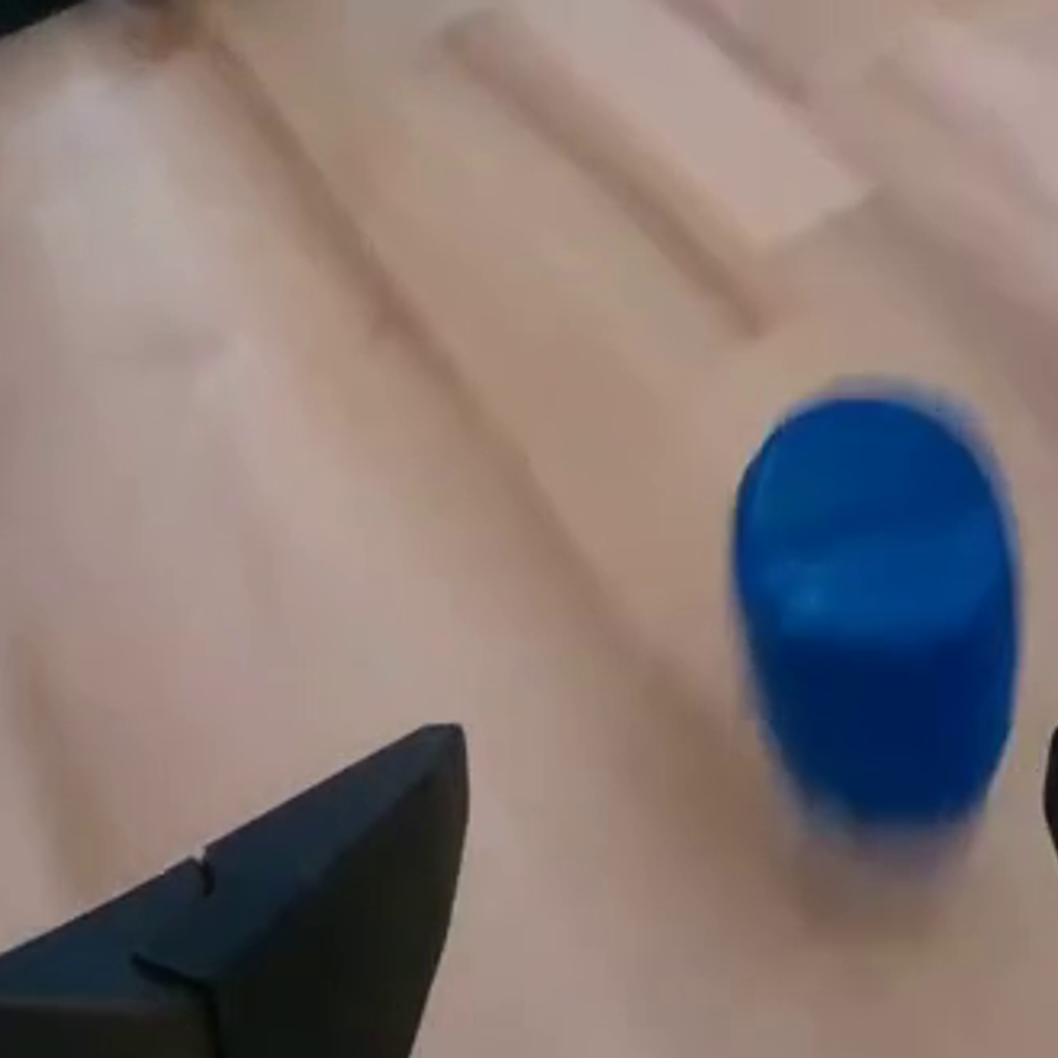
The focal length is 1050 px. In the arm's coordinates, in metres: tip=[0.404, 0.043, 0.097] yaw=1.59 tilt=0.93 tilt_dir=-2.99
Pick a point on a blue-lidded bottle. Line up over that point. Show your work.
Blue-lidded bottle: at (873, 644)
Spot straight below the gripper: (823, 976)
Gap right in the picture ~ 0.012 m
Gap up in the picture ~ 0.024 m
Picture right, in the arm's axes = (cos(yaw), sin(yaw)) = (cos(1.59), sin(1.59)) = (-0.019, 1.000)
Picture up, in the arm's axes = (-sin(yaw), cos(yaw)) = (-1.000, -0.019)
Move = gap right * picture right + gap up * picture up = 0.012 * (-0.019, 1.000) + 0.024 * (-1.000, -0.019) = (-0.024, 0.012) m
Target = tip + move = (0.404, 0.043) + (-0.024, 0.012) = (0.380, 0.055) m
Distance to move = sqrt((-0.024)**2 + 0.012**2) = 0.027 m
Lined up already (within 0.02 m)? 0.027 >= 0.02, so no
